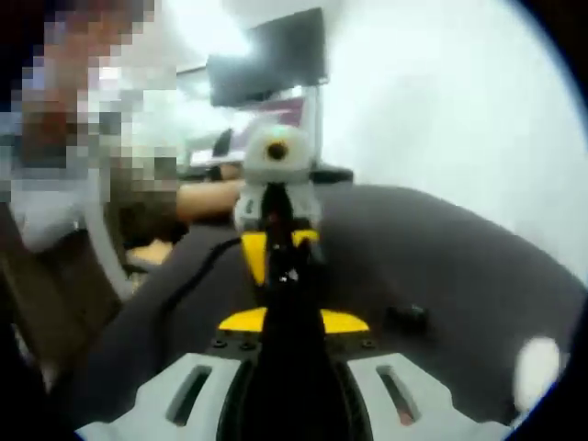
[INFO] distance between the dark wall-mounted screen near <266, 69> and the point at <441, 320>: 95 centimeters
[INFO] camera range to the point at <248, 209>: 20 centimeters
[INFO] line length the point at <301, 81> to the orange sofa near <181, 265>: orange sofa not found
